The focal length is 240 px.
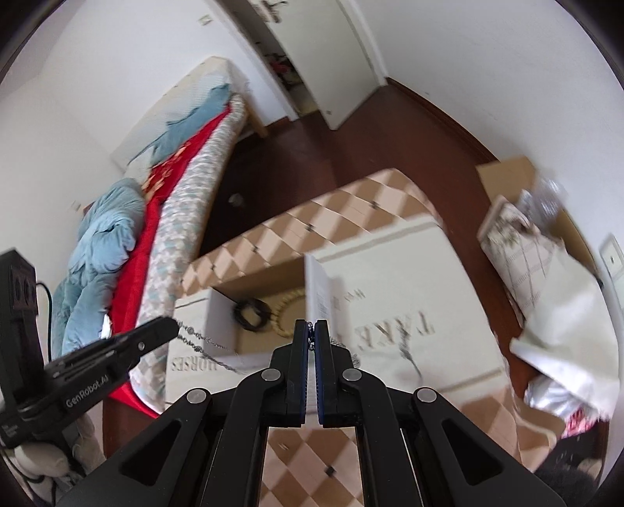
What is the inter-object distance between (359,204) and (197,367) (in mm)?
417

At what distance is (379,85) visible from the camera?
1.600 metres

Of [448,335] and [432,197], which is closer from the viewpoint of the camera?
[448,335]

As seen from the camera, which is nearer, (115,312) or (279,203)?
(115,312)

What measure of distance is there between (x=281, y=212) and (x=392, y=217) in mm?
949

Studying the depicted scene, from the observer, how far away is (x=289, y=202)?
1255mm

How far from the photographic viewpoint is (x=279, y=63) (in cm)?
295.4

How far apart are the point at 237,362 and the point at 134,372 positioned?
379mm

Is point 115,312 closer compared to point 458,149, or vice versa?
point 115,312

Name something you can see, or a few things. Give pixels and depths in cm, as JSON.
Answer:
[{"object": "cardboard box", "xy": [508, 178], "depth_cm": 49.4}]

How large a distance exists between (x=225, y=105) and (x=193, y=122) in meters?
0.291

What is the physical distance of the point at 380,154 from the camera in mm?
1140

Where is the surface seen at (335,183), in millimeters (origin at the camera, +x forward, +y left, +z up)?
(1167, -125, 411)

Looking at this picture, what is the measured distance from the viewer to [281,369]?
8.2 cm

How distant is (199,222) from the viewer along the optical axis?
777 millimetres

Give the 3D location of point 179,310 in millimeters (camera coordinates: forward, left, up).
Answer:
(490, 301, -105)

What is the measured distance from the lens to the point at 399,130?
46.55 inches

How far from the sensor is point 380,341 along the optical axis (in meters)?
0.277
